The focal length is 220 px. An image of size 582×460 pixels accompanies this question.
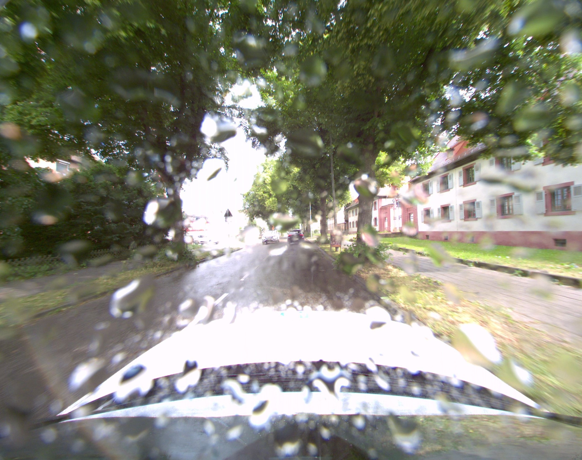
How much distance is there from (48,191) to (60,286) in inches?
265

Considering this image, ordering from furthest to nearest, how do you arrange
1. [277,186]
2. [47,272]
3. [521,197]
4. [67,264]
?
[277,186]
[521,197]
[67,264]
[47,272]

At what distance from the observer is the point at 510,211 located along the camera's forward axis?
1541 centimetres

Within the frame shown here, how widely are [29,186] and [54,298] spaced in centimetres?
858

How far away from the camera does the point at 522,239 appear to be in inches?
566

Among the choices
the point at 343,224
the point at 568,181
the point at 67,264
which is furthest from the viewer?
the point at 343,224

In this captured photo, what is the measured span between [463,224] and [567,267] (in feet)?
50.7

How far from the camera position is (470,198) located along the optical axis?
1860cm

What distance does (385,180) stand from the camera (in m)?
14.1

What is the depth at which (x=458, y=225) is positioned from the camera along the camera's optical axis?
2003 centimetres

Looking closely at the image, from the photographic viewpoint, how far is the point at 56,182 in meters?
12.4

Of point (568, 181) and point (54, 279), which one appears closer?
point (54, 279)

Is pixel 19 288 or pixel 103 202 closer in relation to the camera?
pixel 19 288

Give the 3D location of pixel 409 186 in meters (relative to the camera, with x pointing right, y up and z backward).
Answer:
(21.00, 7.61, -39.97)

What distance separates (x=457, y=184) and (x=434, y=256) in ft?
48.6

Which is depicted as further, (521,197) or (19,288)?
(521,197)

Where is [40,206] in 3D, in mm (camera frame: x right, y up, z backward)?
(-11103, 958, -9485)

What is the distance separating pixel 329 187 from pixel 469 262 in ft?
45.9

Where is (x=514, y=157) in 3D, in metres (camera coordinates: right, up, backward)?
(7.94, 2.55, -7.90)

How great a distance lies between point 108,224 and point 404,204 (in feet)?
104

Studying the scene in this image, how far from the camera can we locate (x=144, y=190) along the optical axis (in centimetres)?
1681

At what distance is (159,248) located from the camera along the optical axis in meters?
17.9

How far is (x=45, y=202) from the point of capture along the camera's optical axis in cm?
1164
